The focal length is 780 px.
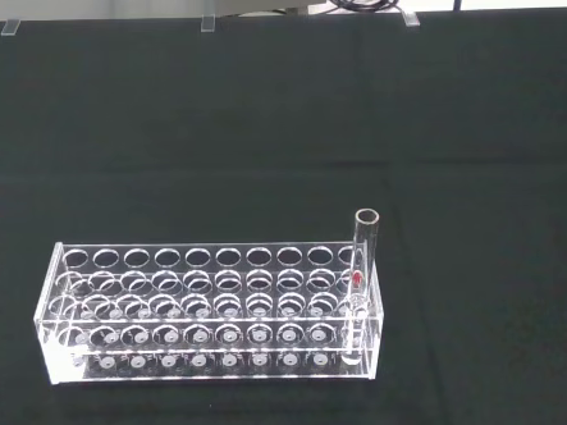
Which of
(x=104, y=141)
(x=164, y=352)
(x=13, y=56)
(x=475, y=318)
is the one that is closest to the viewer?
(x=164, y=352)

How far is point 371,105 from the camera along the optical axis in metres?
0.896

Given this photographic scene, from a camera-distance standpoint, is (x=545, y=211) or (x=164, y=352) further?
(x=545, y=211)

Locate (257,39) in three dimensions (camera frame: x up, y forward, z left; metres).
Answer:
(0.226, 1.012, 0.033)

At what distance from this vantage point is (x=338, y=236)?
0.732 metres

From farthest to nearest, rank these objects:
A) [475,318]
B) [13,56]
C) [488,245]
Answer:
1. [13,56]
2. [488,245]
3. [475,318]

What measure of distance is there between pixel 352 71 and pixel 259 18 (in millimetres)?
178

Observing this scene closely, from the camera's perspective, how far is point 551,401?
23.57 inches

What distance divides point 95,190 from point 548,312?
0.437 m

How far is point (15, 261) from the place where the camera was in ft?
2.298

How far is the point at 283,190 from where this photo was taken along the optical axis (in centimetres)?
78.1

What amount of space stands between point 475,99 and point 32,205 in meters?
0.504

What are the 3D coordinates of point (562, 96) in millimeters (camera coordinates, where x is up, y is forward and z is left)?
(134, 914, -320)

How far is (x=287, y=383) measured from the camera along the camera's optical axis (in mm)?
606

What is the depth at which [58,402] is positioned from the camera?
0.590 metres

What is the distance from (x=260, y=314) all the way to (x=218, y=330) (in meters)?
0.037

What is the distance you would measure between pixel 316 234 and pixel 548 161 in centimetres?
26.7

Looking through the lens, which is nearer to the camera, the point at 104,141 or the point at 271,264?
the point at 271,264

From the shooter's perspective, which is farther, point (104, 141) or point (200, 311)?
point (104, 141)

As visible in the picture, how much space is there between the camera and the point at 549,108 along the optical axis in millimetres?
895

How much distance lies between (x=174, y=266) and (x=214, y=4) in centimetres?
119.7

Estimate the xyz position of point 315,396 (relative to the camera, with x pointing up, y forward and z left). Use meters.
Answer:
(-0.139, 0.598, -0.024)

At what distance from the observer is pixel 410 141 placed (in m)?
0.846
